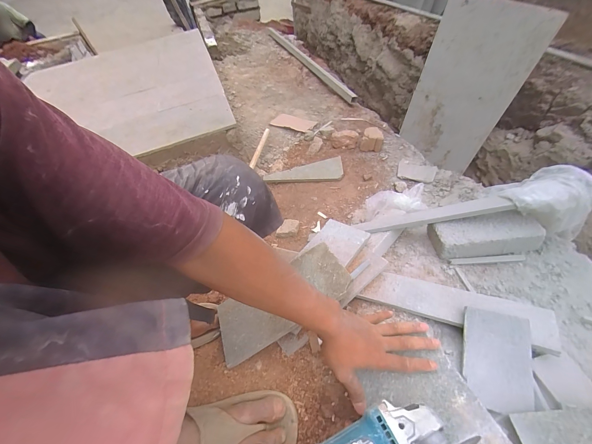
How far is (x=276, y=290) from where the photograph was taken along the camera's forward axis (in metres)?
0.32

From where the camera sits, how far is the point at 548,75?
45.00 inches

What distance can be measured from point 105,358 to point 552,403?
0.59 meters

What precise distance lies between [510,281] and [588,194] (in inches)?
8.64

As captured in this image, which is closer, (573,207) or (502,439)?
(502,439)

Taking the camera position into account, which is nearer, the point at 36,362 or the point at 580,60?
the point at 36,362

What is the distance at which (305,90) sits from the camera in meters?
1.47

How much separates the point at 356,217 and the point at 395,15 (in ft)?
6.57

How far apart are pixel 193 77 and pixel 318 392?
1562 millimetres

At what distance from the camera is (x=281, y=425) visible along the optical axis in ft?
1.28

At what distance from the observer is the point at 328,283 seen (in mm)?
528

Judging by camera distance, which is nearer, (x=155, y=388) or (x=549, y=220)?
(x=155, y=388)

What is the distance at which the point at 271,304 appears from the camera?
320 millimetres

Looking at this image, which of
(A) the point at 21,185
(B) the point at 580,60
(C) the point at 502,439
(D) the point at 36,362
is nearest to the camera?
(D) the point at 36,362

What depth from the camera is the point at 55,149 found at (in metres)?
0.19

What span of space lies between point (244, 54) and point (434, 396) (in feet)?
8.12

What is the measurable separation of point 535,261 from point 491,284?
0.12 m

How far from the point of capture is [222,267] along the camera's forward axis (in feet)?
0.94

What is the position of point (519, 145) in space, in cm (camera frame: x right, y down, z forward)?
(107.6, -36.8, 121.7)

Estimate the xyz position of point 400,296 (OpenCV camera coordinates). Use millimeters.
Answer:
(219, 158, 532)

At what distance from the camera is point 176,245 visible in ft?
0.84

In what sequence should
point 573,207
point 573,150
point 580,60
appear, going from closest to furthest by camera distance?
point 573,207
point 573,150
point 580,60

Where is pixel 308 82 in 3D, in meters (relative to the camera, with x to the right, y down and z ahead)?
(0.076, -0.856, 1.549)
